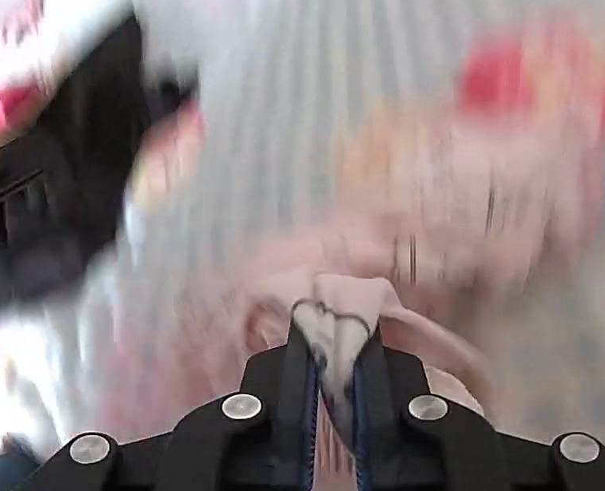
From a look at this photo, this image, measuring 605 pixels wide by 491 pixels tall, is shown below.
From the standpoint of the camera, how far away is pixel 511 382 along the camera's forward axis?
218mm

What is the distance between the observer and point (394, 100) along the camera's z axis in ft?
1.168

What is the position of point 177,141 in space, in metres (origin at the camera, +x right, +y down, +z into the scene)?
(-0.129, -0.105, 0.489)

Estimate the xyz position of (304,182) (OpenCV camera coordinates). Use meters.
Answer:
(0.002, -0.046, 0.362)

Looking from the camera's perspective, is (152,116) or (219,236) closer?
(219,236)

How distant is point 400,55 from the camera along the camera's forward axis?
1.236 feet

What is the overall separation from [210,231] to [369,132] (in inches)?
5.80

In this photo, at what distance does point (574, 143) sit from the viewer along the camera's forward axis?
25.4 centimetres

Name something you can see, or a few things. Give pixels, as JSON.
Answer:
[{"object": "pale pink printed garment", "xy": [388, 247]}]

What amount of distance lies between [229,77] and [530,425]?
0.436 metres

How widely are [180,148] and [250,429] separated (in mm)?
432

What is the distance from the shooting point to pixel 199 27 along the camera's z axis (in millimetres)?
610

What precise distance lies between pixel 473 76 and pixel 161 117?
33.1 centimetres

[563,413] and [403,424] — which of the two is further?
[563,413]

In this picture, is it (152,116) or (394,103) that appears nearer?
(394,103)

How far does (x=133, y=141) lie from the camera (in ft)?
1.672

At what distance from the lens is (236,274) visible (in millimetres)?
352

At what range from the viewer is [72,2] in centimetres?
115.9
